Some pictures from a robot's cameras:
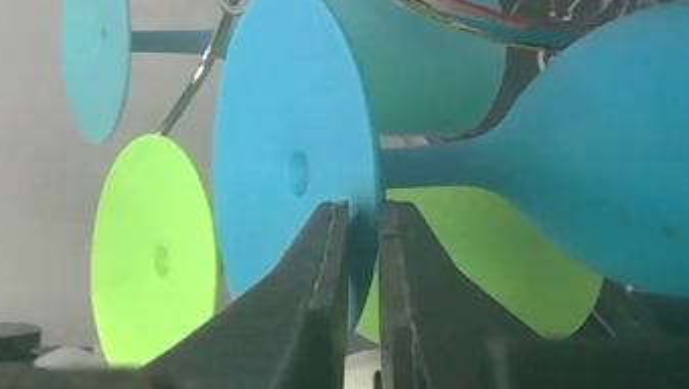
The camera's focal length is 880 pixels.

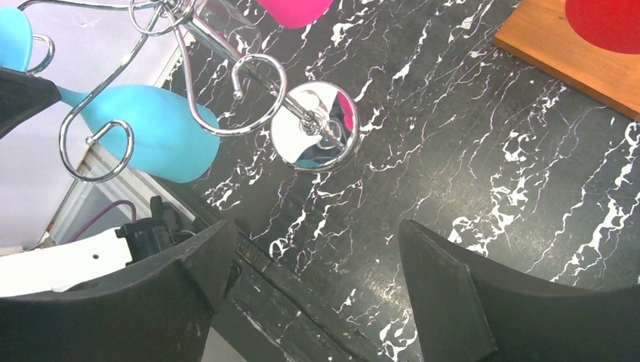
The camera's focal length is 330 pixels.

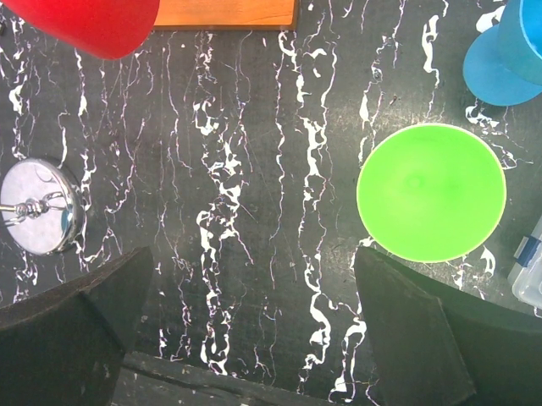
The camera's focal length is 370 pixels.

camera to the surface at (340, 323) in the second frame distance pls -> 0.475m
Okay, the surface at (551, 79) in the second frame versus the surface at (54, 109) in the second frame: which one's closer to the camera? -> the surface at (551, 79) in the second frame
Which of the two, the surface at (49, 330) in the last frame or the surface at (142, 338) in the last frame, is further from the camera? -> the surface at (142, 338) in the last frame
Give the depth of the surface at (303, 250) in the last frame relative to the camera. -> 0.423m
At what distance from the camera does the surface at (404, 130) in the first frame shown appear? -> 0.378m
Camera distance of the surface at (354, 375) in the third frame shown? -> 0.423m
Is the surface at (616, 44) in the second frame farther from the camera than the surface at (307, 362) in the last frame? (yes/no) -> no
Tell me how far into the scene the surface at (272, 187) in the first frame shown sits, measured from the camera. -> 0.179m
